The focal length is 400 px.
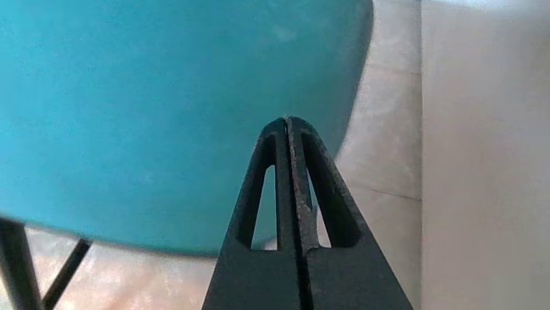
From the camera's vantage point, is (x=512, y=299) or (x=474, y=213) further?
(x=474, y=213)

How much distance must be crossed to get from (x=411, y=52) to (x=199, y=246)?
5.105ft

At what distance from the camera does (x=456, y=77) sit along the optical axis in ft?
2.836

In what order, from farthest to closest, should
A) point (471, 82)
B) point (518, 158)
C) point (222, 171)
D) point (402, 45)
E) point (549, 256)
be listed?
point (402, 45), point (471, 82), point (518, 158), point (549, 256), point (222, 171)

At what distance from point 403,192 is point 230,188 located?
0.938 m

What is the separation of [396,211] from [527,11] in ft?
1.886

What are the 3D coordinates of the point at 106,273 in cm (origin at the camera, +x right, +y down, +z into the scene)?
(-35.8, 25.1, 83.9)

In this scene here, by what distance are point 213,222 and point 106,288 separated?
28.34 inches

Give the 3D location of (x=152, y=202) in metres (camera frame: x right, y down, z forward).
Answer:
(-0.065, 0.025, 0.210)

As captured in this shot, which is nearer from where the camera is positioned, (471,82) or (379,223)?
(471,82)

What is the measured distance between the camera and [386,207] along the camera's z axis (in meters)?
1.026

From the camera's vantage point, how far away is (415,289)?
85.8cm

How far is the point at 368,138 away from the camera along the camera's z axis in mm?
1210

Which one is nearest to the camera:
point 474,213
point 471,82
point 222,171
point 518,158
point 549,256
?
point 222,171

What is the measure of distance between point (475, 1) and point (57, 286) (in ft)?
3.106

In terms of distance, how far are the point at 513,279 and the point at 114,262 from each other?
742mm

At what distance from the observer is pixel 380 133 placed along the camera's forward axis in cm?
123.3

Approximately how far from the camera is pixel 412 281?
0.877 meters

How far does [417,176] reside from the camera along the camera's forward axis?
1.113 metres

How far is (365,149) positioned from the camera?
1.178 metres

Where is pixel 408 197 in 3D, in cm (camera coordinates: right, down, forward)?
(34.1, 10.9, 104.9)

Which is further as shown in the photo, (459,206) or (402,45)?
(402,45)

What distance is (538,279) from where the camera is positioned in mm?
383
